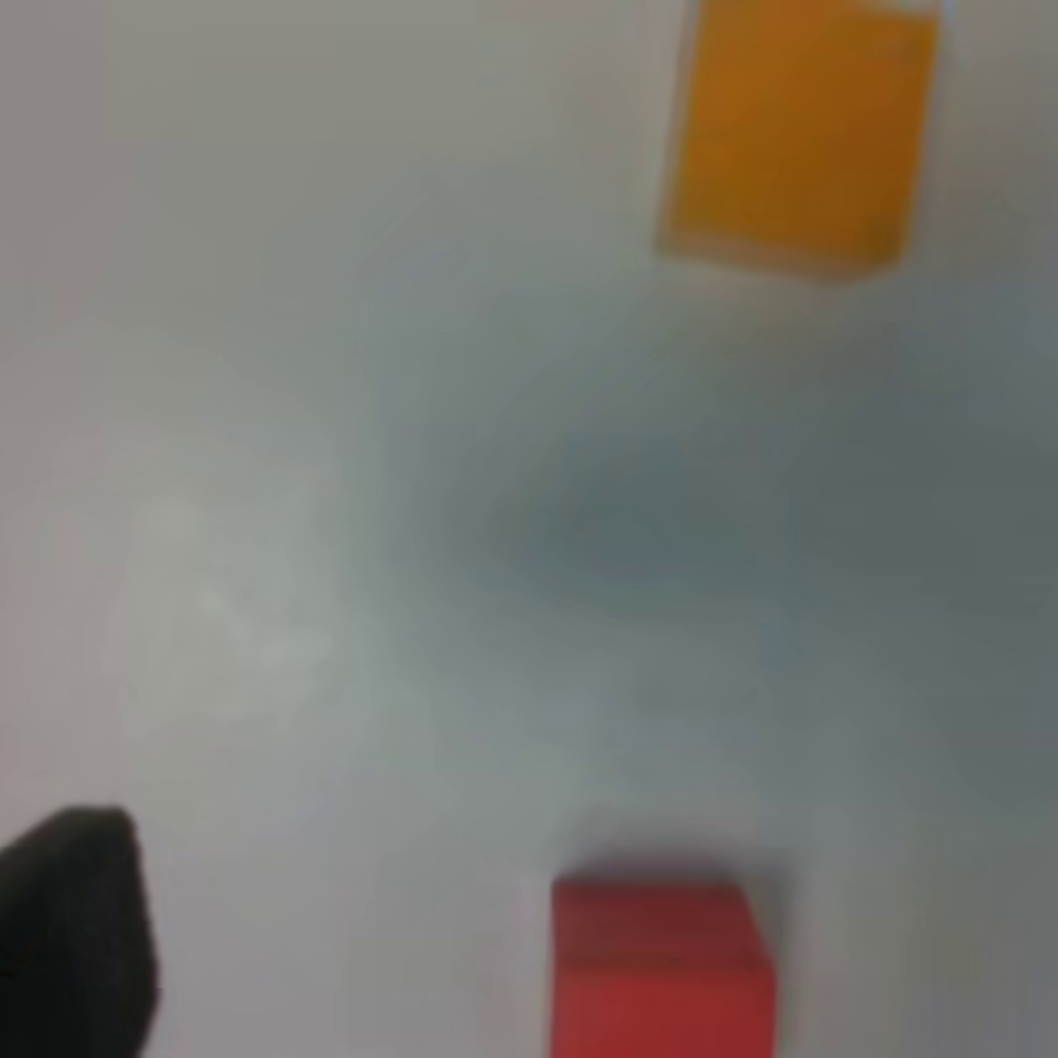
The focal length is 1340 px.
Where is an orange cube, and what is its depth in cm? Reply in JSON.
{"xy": [803, 133], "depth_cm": 22.3}
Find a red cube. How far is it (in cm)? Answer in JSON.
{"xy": [660, 970], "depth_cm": 23.5}
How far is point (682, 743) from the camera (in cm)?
26.8
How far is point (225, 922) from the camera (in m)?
0.262
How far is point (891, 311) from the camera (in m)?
0.267
